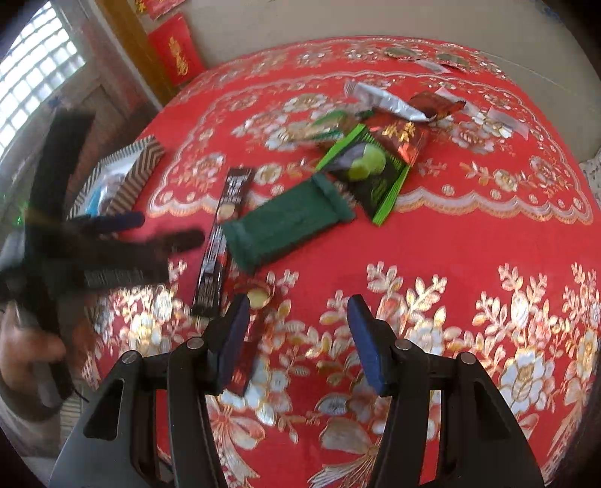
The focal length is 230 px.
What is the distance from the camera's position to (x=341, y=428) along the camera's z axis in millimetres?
106

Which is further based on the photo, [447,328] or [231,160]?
[231,160]

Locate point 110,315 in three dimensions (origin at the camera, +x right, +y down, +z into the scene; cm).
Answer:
(-21.2, 8.0, 19.0)

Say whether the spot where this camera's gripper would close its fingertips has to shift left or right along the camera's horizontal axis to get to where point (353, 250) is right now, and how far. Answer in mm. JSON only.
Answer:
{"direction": "right", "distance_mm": 38}

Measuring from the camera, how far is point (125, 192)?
245 millimetres

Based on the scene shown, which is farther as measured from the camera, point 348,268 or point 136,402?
point 348,268

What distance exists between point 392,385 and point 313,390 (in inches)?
3.10

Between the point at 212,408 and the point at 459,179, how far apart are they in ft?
0.88

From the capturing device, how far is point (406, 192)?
16.8 centimetres

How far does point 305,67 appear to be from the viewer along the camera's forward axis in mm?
336

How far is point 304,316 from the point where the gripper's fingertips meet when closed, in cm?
2.0

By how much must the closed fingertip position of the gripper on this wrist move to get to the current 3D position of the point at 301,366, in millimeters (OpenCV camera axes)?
(1, 39, 2)

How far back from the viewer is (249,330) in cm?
15.0

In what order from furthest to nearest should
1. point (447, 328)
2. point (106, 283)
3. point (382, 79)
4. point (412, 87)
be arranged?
point (382, 79)
point (412, 87)
point (447, 328)
point (106, 283)

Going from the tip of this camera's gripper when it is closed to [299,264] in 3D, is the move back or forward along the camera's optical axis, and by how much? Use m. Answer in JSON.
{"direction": "forward", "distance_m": 0.035}

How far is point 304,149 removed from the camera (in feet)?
0.72

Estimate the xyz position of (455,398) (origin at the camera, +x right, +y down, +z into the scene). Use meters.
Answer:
(0.051, 0.049, 0.049)

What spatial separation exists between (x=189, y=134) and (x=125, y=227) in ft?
0.66

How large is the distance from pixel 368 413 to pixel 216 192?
0.23 m

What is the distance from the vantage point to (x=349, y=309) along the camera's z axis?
114 millimetres

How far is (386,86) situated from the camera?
25.0cm

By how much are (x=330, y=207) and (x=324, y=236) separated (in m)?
0.02

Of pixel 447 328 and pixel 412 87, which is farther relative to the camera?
pixel 412 87

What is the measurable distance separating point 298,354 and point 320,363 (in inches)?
0.61

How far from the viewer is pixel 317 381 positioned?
0.408 feet

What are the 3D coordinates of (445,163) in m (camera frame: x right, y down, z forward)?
(0.135, -0.075, 0.171)

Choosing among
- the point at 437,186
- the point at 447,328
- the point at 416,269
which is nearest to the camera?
the point at 447,328
